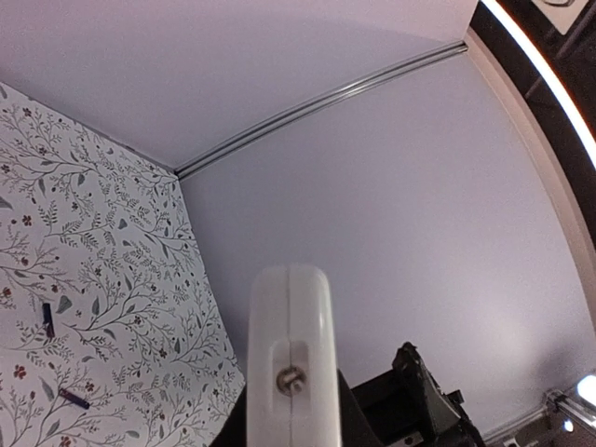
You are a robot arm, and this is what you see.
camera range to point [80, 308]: 36.4 cm.
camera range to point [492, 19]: 202.2 cm.
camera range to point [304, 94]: 79.3 cm.
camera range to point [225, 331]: 79.4 cm.
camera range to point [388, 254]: 75.2 cm.
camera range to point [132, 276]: 50.8 cm.
